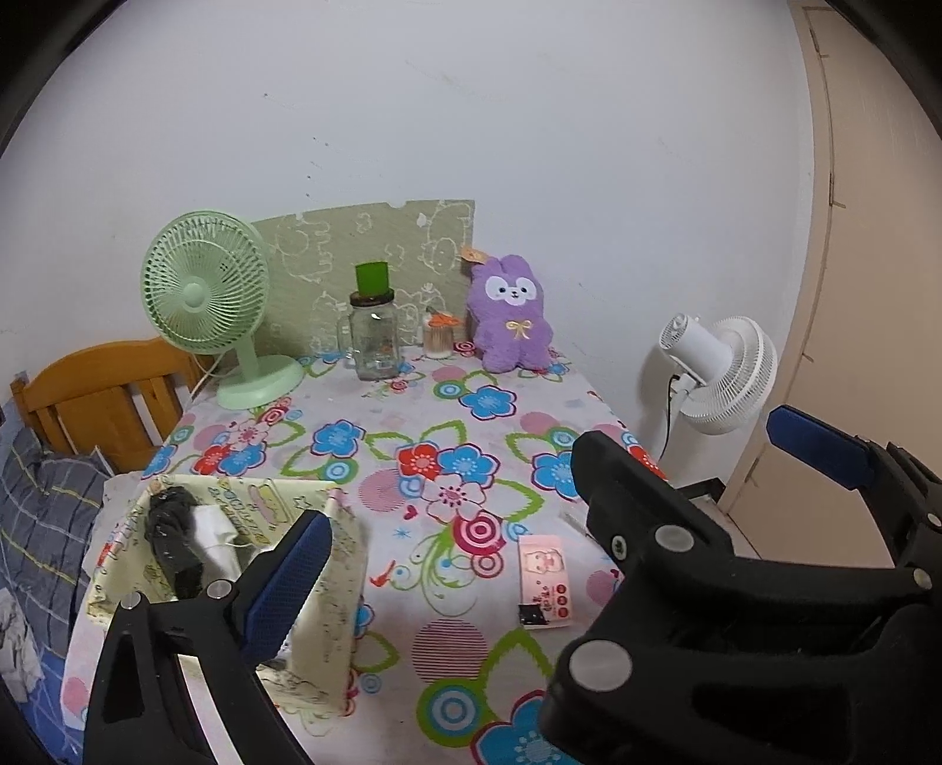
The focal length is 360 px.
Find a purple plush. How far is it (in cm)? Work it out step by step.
Pixel: (505, 298)
Endpoints: (476, 320), (542, 309)
Size in the image = √((542 − 476)² + (320 − 309)²) = 67 px
True size ≈ 11.9 cm
Distance from the camera = focal length × true size ÷ size in the image = 360 × 11.9 ÷ 67 = 63.9 cm
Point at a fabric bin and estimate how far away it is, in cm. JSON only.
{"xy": [263, 508], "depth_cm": 25.3}
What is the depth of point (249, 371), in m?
0.543
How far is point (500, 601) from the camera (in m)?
0.272
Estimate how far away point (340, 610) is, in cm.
21.0
